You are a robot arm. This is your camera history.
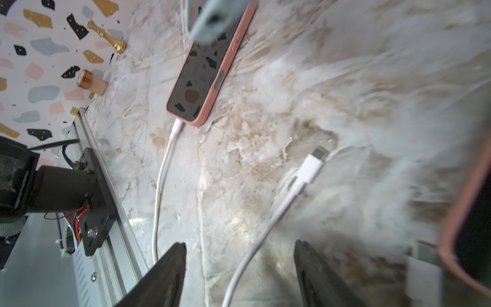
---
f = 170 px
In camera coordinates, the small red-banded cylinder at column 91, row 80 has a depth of 0.374 metres.
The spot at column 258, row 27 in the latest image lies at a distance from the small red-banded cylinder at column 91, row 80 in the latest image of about 0.396 metres.
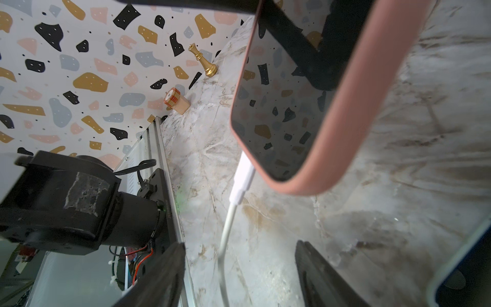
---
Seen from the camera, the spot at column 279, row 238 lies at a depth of 0.154 metres.
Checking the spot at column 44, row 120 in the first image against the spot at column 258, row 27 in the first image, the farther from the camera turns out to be the spot at column 44, row 120 in the first image.
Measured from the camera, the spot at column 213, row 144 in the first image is 0.171 metres away.
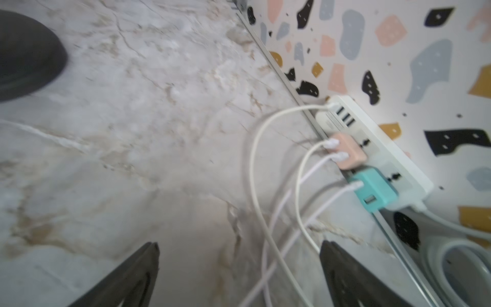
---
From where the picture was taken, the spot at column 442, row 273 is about 0.170 metres away.
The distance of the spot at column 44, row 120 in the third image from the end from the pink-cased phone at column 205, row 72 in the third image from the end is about 0.528 metres.
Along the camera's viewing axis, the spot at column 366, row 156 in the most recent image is 0.226 metres out.
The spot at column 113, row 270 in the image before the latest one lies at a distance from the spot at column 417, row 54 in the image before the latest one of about 0.451 metres.
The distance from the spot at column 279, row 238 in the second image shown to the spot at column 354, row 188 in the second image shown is 0.073 metres.
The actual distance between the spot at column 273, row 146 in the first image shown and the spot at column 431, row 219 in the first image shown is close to 0.091 metres.
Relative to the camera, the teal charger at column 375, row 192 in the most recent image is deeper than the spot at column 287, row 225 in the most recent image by 0.030 metres.
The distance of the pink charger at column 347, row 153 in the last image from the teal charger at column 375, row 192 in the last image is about 0.047 metres.
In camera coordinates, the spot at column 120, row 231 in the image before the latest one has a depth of 0.211 metres.
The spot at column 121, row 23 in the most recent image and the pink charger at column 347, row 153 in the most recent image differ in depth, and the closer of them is the pink charger at column 347, row 153 in the most recent image.
